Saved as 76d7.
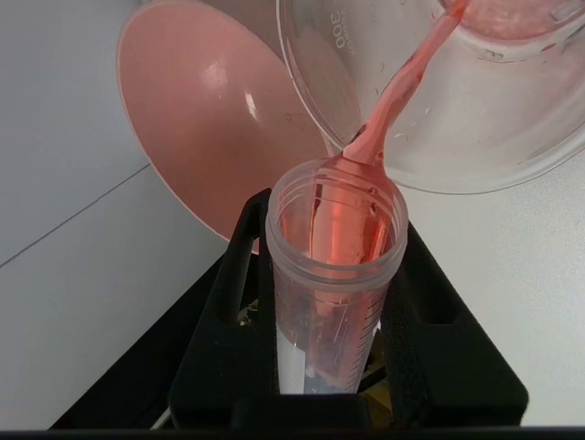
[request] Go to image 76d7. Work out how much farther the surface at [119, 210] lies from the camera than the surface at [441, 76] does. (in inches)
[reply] 9.0 inches.
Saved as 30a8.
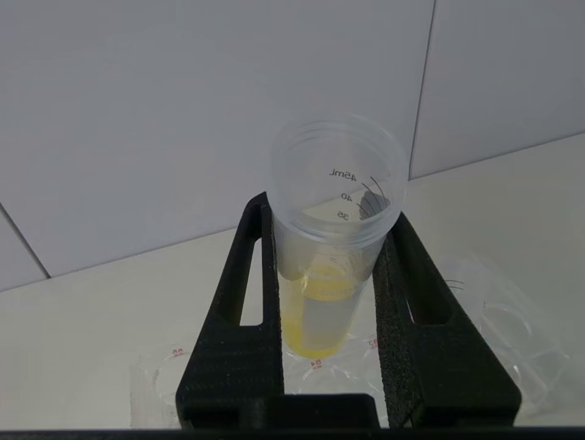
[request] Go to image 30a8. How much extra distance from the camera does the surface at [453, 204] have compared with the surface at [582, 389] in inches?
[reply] 5.8 inches.
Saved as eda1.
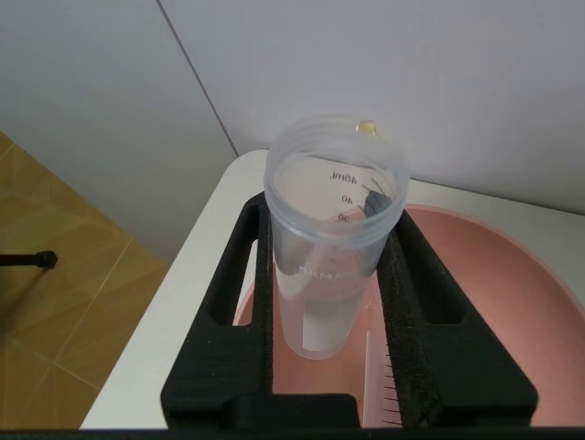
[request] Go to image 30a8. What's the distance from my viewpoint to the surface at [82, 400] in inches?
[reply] 11.4 inches.
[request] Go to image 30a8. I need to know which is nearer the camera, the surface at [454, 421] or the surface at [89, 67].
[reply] The surface at [454, 421].
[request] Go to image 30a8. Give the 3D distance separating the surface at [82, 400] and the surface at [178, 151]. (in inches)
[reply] 8.2 inches.
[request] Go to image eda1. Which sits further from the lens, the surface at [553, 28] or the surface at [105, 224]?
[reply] The surface at [105, 224].
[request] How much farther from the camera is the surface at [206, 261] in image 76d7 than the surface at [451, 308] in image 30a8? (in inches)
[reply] 27.7 inches.
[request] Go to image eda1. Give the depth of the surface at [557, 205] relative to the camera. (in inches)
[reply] 9.7 inches.
